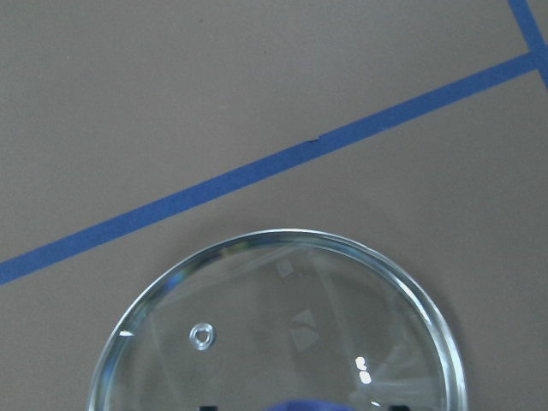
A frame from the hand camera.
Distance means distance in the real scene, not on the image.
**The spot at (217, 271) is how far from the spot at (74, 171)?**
8.8 cm

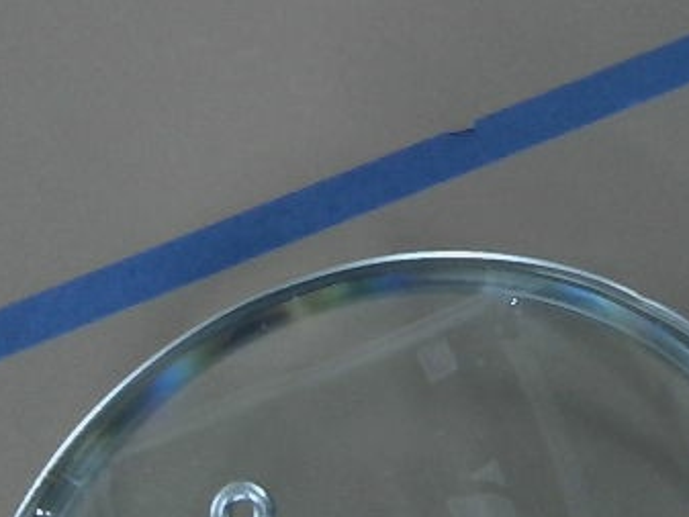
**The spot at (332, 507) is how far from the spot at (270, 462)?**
1.6 cm

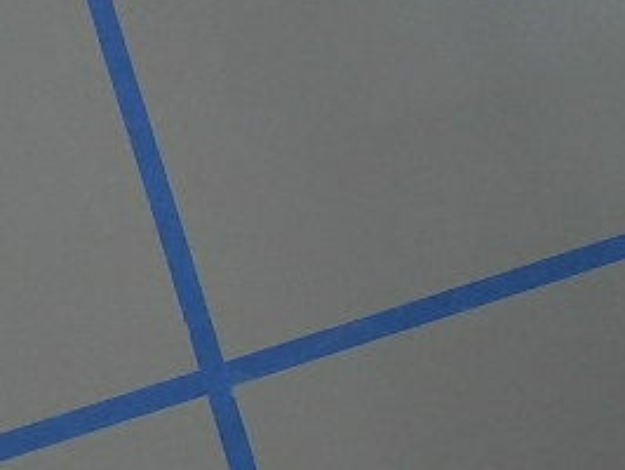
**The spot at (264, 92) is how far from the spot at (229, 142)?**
2.6 cm

